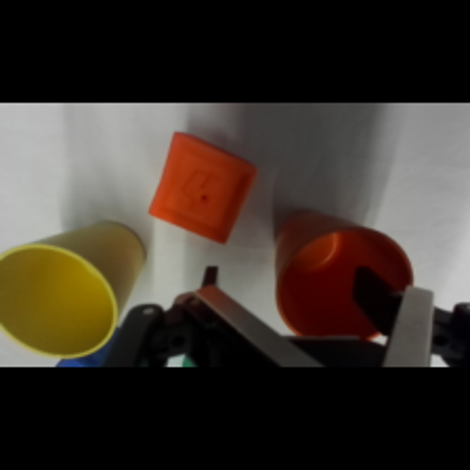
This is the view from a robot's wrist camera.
**Could you tell me whether the red-orange block would fit into a gap 2 cm wide?**
no

**Determine whether the yellow cup seen at column 63, row 296 or the red-orange block is closer to the camera.**
the red-orange block

**What depth does the camera see the orange cup seen at column 319, row 259 at? [centimeters]**
~22.5 cm

